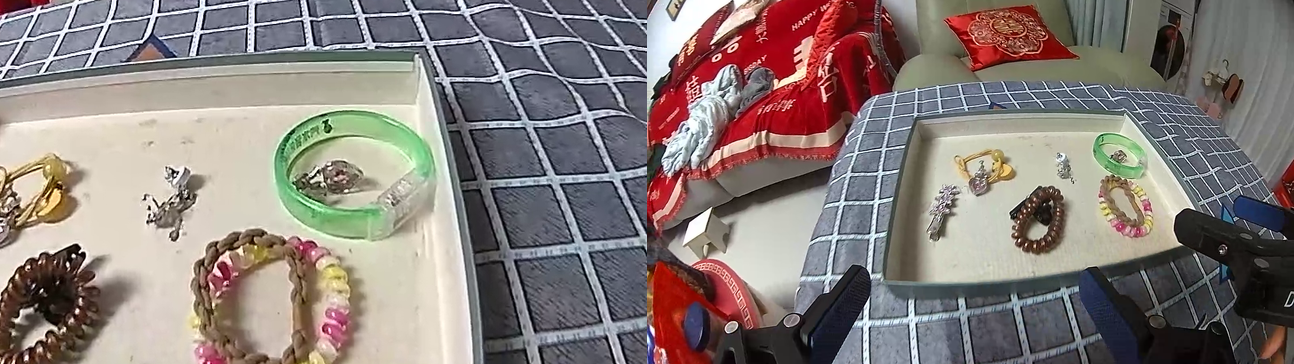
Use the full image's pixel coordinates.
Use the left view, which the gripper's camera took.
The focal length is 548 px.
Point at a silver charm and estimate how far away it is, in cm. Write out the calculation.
Position in the image: (172, 202)
Edge pixels: (156, 228), (183, 167)
Apparent span = sqrt((183 - 156)^2 + (228 - 167)^2) = 67 px
Actual span: about 3.2 cm
Depth = focal length * actual span / apparent span = 548 * 3.2 / 67 = 26.2 cm
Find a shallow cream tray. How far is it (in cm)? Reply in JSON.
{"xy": [445, 178], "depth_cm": 22.3}
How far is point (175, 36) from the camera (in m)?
0.38
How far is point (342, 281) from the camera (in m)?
0.21
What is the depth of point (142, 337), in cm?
21.7
